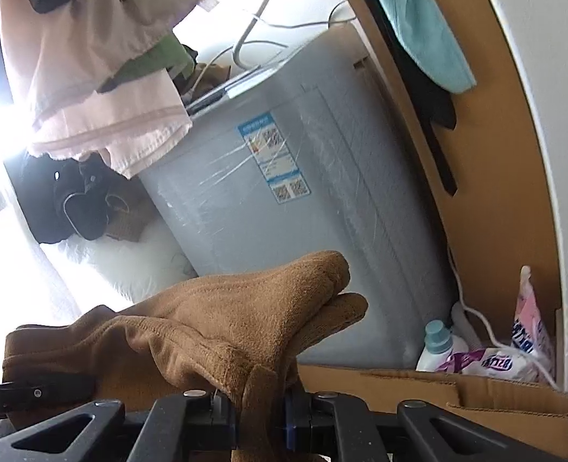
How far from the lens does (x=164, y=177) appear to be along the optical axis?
0.773 metres

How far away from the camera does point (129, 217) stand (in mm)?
906

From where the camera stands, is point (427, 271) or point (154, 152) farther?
point (427, 271)

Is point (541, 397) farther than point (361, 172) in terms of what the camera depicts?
No

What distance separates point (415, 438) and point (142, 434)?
54 mm

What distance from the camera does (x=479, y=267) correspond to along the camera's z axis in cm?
82.5

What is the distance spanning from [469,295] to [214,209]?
61.0cm

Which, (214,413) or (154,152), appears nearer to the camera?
(214,413)

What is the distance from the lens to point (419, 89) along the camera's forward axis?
2.245 ft

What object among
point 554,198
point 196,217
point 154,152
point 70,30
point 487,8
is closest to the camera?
point 554,198

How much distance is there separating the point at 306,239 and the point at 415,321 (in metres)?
0.300

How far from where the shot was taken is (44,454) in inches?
2.06

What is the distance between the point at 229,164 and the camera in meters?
0.687

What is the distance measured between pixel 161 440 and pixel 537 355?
2.305ft

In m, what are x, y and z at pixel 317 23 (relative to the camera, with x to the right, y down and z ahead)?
(0.080, -0.476, 0.832)

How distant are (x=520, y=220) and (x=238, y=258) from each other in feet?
1.929

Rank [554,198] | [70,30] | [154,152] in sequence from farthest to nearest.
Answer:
[154,152] → [70,30] → [554,198]

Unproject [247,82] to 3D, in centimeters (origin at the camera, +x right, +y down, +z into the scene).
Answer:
(-5.9, -25.5, 65.3)

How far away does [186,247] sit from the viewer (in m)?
0.909

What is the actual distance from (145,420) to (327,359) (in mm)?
813

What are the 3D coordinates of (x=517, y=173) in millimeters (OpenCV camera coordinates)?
(444, -119, 669)

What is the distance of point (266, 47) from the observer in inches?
36.54

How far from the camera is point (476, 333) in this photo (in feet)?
2.565
